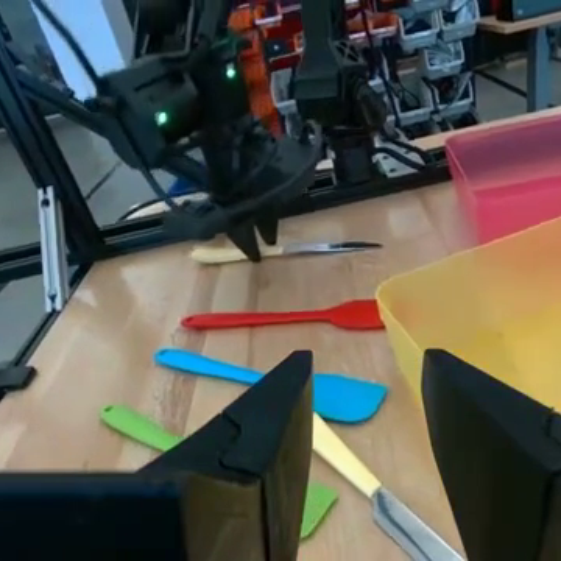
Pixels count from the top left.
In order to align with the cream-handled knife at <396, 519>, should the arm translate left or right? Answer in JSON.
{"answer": "right"}
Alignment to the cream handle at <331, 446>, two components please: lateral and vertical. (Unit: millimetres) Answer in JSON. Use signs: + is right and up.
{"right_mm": -2, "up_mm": -148}
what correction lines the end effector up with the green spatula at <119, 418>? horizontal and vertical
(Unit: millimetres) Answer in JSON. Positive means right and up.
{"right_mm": -159, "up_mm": -172}
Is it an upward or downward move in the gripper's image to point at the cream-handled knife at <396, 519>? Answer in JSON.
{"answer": "down"}
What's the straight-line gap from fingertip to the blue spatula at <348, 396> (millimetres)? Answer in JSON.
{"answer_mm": 248}
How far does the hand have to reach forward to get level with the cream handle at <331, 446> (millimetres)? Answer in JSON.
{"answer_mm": 161}
